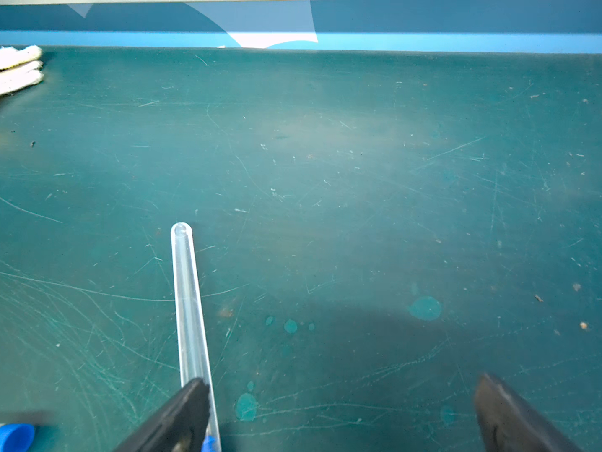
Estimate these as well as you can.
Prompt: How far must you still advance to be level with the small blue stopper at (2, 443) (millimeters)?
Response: Around 21 mm

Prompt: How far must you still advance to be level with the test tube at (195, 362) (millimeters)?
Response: Around 57 mm

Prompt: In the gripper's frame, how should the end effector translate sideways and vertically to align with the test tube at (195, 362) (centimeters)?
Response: Left by 9 cm, down by 5 cm

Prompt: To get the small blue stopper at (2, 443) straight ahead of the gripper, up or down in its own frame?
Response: Down

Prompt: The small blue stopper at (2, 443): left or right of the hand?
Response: Left

